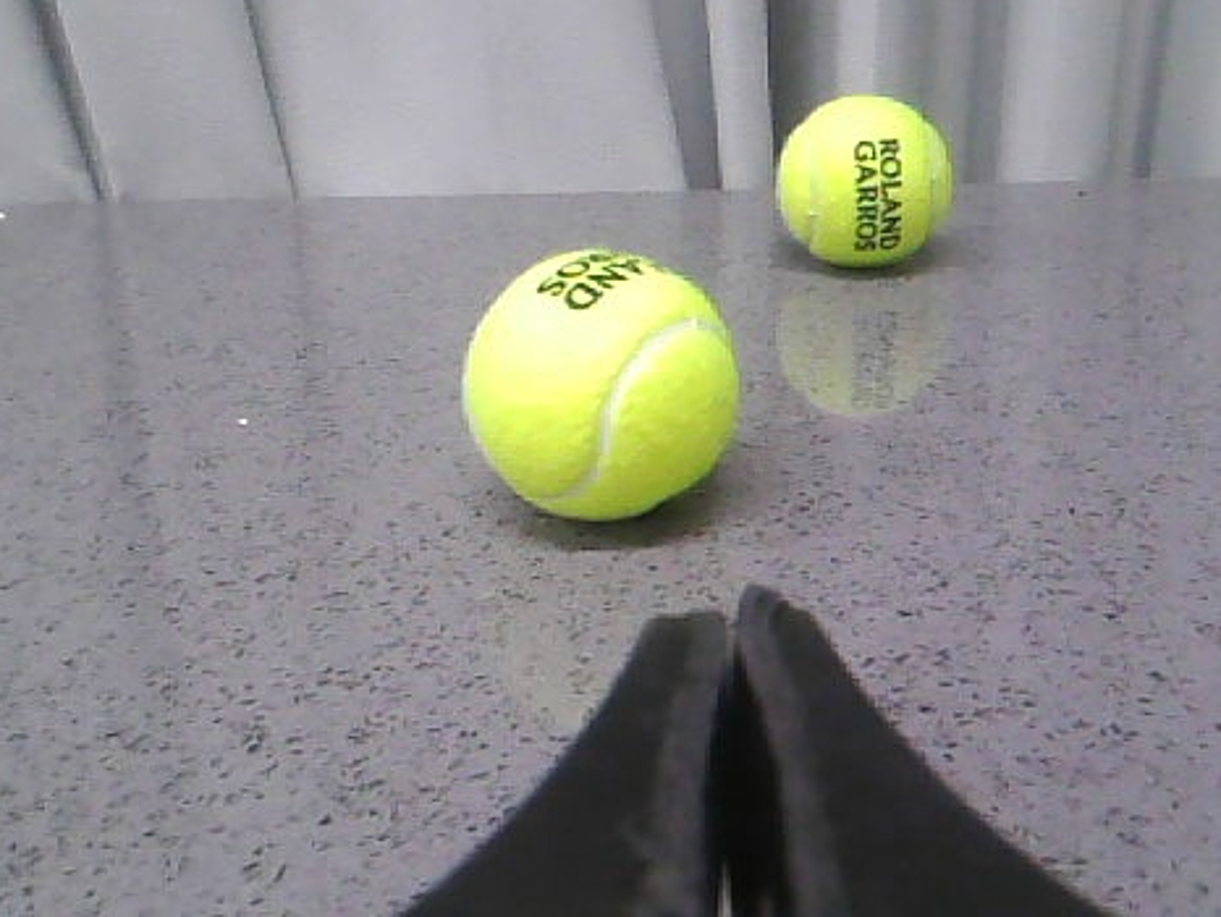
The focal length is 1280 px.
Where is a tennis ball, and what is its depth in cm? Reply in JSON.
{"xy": [601, 365], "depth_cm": 29.5}
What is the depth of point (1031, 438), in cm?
36.9
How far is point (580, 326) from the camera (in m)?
0.297
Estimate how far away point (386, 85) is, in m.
0.630
